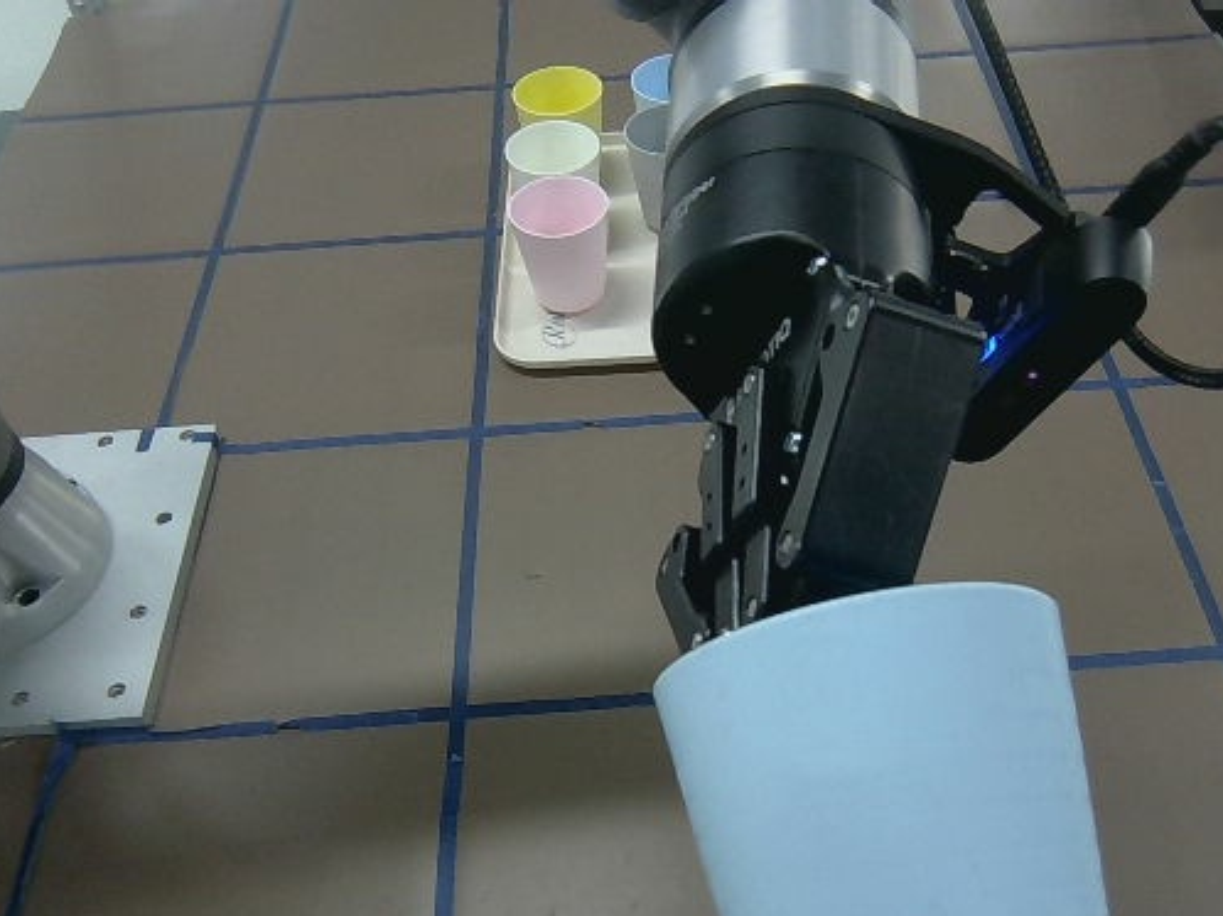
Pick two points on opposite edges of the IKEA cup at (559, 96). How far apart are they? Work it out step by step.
Real size ≈ 7.6 cm
Edges: (513, 93), (599, 100)
Apparent size = √((599 - 513)² + (100 - 93)²) = 86 px
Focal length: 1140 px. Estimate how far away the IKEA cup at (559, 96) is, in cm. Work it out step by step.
Distance = focal length × real size / apparent size = 1140 × 7.6 / 86 = 100.7 cm
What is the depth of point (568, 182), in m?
0.89
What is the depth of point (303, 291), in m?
0.95
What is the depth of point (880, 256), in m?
0.27
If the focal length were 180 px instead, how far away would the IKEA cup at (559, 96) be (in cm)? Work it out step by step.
Distance = focal length × real size / apparent size = 180 × 7.6 / 86 = 15.9 cm
